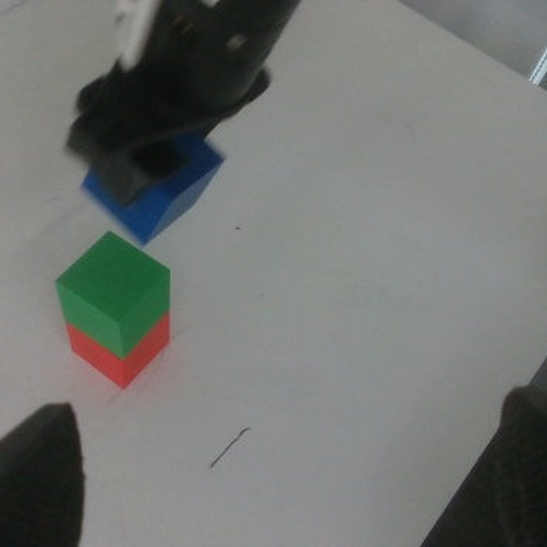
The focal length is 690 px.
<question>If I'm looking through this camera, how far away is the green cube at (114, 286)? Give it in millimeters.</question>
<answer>That's 417 mm.</answer>
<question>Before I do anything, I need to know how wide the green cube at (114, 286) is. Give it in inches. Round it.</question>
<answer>About 3 in.</answer>
